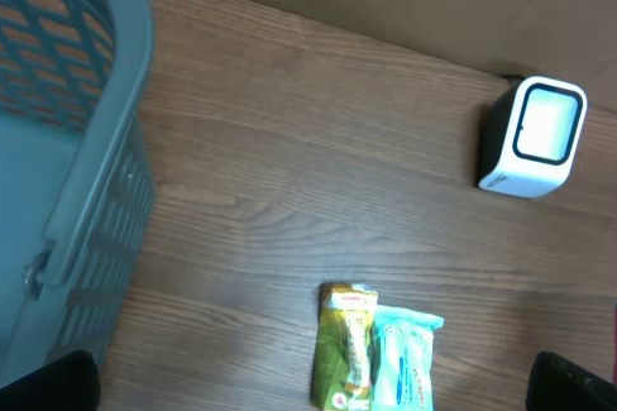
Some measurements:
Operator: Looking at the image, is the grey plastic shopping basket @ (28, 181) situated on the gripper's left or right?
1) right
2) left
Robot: 2)
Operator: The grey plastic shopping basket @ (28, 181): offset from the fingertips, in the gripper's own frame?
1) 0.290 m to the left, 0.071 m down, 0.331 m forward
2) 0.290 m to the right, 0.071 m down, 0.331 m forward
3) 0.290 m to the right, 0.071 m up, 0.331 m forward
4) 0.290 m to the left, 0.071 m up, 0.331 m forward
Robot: 1)
